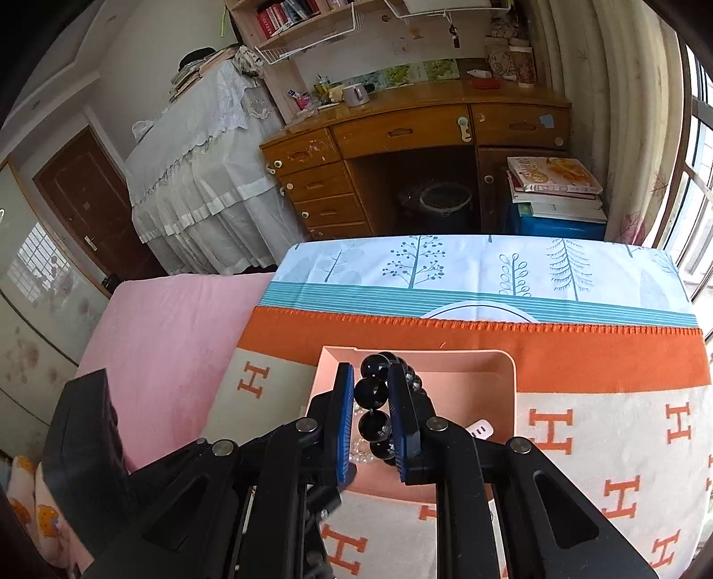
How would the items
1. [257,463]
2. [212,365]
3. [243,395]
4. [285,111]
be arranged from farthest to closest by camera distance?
1. [285,111]
2. [212,365]
3. [243,395]
4. [257,463]

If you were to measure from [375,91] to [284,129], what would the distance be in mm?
478

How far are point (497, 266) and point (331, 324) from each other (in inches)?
8.90

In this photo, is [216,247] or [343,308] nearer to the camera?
[343,308]

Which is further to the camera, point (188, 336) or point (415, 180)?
point (415, 180)

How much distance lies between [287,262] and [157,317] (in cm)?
72.8

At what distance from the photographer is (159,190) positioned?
4.043 ft

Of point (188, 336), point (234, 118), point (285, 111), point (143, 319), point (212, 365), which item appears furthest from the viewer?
point (285, 111)

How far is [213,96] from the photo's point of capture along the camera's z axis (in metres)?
0.83

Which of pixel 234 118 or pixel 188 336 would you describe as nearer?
pixel 188 336

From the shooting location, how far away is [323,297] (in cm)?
38.1

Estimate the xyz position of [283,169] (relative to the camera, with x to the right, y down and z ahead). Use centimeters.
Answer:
(-37.3, -59.9, 103.9)

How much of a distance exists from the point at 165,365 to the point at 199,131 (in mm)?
1112

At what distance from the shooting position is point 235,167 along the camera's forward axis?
3.309ft

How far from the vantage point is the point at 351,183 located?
1.04 metres

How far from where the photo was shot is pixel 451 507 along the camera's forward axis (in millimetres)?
43

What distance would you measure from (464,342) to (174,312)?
0.89 m

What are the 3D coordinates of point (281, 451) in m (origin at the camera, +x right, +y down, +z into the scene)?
(-0.023, 0.038, 0.062)

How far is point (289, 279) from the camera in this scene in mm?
431

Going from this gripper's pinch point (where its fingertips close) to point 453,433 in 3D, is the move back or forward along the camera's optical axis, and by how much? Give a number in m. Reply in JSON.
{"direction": "back", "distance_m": 0.060}

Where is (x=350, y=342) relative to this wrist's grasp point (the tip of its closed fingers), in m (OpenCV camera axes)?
(-0.023, 0.006, 0.192)

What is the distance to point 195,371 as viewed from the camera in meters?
0.57

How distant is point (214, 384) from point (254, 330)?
0.853ft

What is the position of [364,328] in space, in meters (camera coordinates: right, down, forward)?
(-0.005, 0.025, 0.326)

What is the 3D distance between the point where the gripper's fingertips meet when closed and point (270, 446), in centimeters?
7.2

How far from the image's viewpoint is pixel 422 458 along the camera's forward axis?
0.07 meters

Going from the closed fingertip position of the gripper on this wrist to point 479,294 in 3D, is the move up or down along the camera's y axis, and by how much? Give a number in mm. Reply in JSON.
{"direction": "up", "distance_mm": 51}
